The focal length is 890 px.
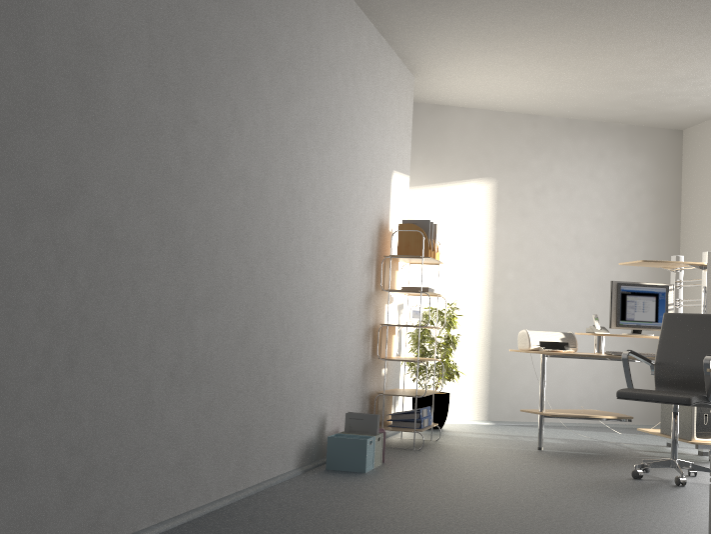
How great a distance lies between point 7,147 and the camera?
8.75 feet

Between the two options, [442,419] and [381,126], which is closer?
[381,126]

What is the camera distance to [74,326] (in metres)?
3.01

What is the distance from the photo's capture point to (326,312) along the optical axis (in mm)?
5490

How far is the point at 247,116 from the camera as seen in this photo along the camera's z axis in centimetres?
428

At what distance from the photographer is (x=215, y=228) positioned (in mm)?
3991

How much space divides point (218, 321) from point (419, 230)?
2807 millimetres

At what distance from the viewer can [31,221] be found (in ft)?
9.13

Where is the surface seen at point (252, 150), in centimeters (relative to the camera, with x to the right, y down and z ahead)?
(-50, -57, 435)

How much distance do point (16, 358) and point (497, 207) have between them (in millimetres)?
6231

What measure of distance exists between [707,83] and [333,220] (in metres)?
3.66

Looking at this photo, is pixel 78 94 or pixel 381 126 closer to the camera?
pixel 78 94

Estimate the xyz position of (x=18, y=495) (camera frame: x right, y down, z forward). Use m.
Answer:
(-1.03, 0.70, 2.76)

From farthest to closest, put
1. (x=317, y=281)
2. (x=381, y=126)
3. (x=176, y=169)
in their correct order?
(x=381, y=126) > (x=317, y=281) > (x=176, y=169)

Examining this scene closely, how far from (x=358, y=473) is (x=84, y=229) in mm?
2676

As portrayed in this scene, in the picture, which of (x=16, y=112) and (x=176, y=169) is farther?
(x=176, y=169)

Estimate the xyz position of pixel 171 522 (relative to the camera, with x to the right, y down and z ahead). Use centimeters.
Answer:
(-75, 104, 365)

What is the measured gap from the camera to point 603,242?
8.60 m

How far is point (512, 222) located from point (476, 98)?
1.24m

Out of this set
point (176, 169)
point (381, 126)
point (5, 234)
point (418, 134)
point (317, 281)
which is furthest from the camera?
point (418, 134)

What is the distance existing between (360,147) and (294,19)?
1418 millimetres

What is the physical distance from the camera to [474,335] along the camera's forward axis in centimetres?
832

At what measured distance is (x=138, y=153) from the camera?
3357 mm
